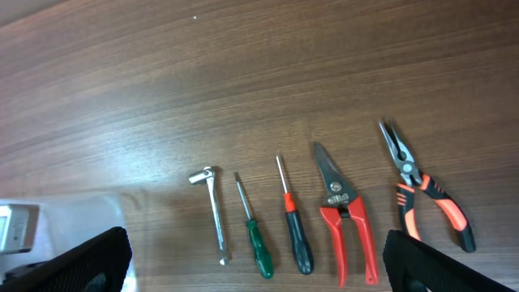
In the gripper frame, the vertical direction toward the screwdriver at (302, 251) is down.
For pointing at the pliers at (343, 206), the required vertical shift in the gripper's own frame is down.
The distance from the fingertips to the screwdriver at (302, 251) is 240 mm.
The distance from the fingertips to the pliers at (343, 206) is 242 mm.
